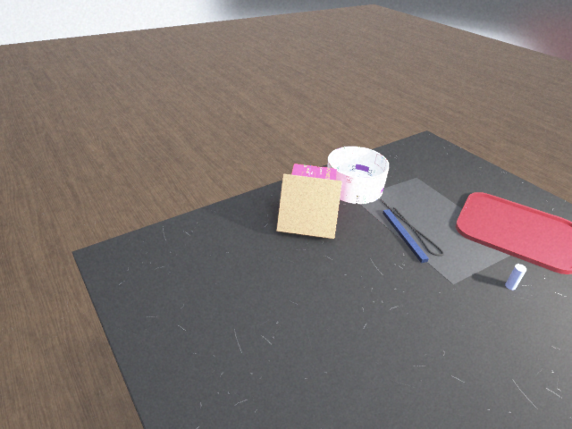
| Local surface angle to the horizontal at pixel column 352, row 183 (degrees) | 89 |
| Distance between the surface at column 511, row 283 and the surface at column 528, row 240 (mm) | 177 |
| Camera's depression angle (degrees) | 38 |
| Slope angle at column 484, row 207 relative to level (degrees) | 0 |
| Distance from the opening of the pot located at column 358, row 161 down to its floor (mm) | 73 |
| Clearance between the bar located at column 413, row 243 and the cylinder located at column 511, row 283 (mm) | 151 |
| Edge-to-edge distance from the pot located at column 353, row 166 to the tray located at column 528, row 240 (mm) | 187 |
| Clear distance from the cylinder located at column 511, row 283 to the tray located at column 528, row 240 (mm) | 86 |
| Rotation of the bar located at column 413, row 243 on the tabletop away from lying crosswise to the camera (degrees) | 73 |
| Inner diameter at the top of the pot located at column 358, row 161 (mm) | 145 |
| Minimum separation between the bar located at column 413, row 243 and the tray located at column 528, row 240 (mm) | 122 |
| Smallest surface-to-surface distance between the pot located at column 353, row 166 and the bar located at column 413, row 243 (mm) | 48 |
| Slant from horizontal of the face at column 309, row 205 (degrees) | 58 |
